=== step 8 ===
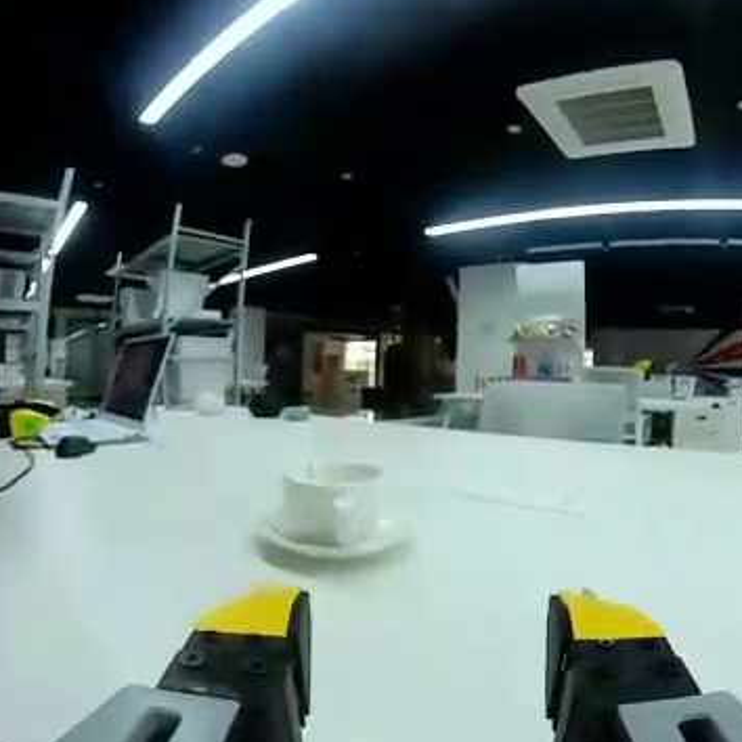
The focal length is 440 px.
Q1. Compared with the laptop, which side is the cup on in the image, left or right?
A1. right

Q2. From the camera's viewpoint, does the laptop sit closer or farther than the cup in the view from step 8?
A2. farther

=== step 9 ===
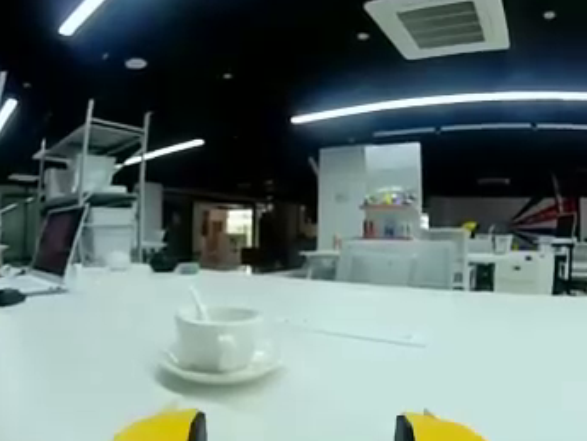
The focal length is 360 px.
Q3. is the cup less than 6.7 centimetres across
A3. no

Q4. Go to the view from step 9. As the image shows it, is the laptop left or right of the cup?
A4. left

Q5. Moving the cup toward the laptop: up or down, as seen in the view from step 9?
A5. up

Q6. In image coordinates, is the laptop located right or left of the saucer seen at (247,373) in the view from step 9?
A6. left

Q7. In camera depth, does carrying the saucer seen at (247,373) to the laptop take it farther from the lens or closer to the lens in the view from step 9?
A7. farther

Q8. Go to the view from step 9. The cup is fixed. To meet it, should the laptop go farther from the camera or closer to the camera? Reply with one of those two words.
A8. closer

